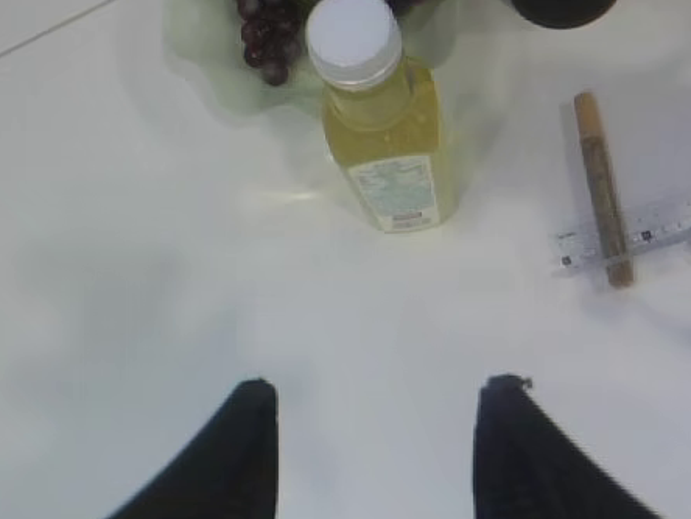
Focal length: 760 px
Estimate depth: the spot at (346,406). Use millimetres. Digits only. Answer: 485
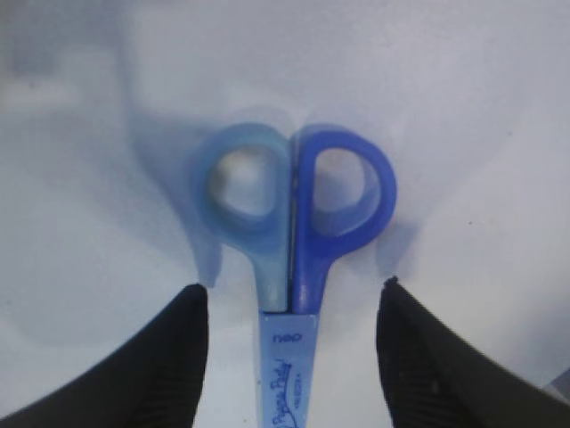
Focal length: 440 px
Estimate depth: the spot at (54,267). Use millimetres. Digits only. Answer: 123
